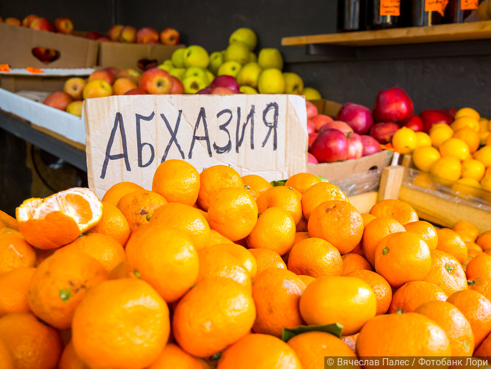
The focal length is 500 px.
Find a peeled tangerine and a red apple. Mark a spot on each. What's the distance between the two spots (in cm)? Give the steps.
Peeled tangerine: at (58, 217), depth ≈ 40.4 cm
Red apple: at (393, 107), depth ≈ 91.6 cm
Offset across the image ≈ 45.4 cm
Depth offset = 91.6 − 40.4 = 51.2 cm
Straight-line distance = √(offset across the image² + depth offset²) = √(45.4² + 51.2²) = 68.4 cm
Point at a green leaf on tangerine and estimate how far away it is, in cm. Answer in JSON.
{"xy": [312, 328], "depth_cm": 38.6}
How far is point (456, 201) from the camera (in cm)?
75.1
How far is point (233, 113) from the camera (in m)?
0.669
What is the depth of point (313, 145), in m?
0.840
